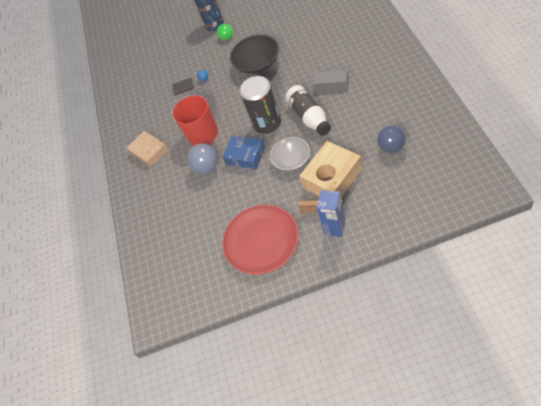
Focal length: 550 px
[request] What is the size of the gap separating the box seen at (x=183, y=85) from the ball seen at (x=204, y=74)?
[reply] 1.7cm.
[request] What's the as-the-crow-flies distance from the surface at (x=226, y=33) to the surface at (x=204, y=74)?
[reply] 13.9cm.
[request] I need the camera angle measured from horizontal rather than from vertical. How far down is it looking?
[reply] 56°.
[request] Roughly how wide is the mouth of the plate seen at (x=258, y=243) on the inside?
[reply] 14.7cm.
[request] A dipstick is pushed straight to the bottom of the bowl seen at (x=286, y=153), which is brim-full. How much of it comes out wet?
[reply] 2.0cm.
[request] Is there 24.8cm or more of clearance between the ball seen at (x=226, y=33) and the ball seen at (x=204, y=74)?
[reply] Nope.
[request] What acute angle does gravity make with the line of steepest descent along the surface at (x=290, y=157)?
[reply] 90°.
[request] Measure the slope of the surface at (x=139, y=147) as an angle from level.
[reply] 0°.
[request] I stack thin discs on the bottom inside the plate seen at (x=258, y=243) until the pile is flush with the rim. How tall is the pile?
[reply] 1.5cm.
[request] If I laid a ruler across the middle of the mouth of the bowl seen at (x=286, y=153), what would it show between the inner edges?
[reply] 8.0cm.
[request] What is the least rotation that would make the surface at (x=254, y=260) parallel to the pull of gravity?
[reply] 90°.
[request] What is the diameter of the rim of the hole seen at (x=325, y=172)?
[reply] 4.0cm.
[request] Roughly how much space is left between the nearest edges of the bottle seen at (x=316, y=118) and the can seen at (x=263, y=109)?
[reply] 2.8cm.
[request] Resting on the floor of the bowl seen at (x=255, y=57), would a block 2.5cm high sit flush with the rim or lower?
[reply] Yep.
